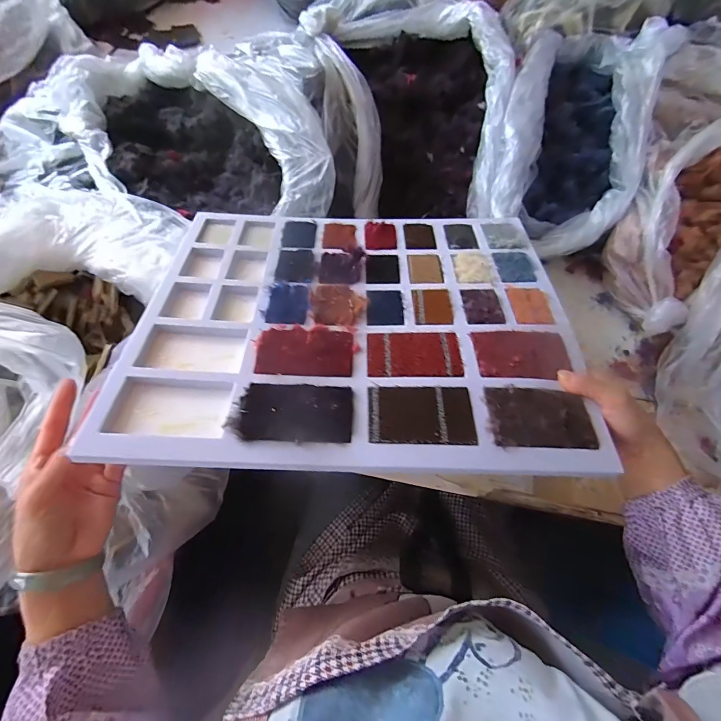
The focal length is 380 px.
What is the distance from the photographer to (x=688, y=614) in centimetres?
29.1

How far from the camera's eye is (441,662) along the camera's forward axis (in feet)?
0.722

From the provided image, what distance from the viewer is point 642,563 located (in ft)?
1.112

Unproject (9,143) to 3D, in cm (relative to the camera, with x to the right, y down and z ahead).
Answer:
(-55.1, -34.2, 60.6)

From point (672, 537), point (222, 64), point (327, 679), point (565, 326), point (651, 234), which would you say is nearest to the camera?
point (327, 679)

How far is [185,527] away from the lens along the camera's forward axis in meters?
0.447

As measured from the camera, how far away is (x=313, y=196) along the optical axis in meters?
0.528

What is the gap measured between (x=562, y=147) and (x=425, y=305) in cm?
40.7

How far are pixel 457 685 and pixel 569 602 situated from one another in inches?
34.72

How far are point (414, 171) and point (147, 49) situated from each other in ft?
1.485

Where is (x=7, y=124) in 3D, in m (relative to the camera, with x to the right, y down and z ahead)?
(-0.564, -0.379, 0.617)

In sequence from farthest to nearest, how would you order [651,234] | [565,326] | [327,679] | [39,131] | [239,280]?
1. [39,131]
2. [651,234]
3. [239,280]
4. [565,326]
5. [327,679]

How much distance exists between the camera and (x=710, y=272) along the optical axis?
1.535 ft

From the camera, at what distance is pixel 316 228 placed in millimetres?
494

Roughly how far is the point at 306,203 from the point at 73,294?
332mm

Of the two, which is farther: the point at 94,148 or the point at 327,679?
the point at 94,148

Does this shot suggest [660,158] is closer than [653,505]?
No

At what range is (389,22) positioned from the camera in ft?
2.107

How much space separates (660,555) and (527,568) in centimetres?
79.0

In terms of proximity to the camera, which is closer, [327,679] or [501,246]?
[327,679]

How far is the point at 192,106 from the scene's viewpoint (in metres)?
0.600

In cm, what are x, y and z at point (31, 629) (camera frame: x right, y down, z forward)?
(-23.8, 19.5, 28.2)

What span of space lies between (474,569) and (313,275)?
0.423 metres
